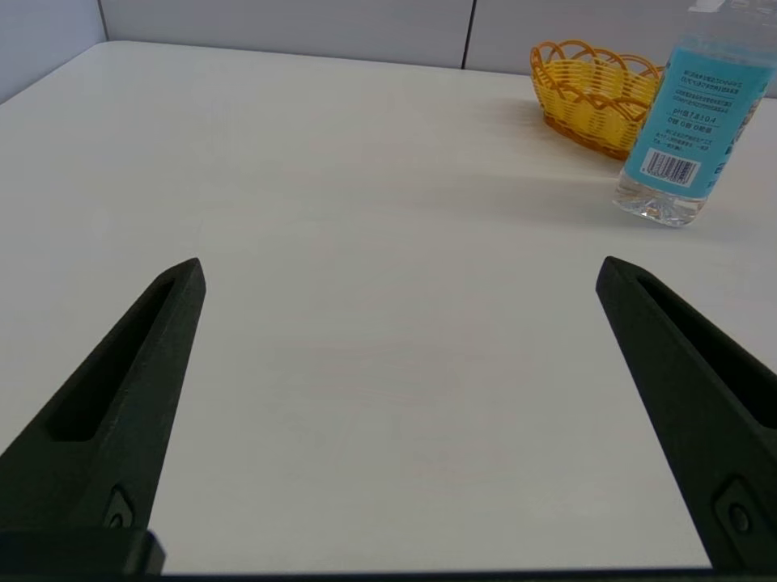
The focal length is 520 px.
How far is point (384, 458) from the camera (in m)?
0.201
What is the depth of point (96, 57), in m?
0.529
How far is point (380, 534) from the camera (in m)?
0.179
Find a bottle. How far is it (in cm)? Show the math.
Position in the image: (740, 35)
Edges: (661, 84), (749, 120)
Size in the image = sqrt((749 - 661)^2 + (120 - 84)^2) = 95 px
Real size ≈ 5.3 cm
Distance = focal length * real size / size in the image = 520 * 5.3 / 95 = 29.0 cm
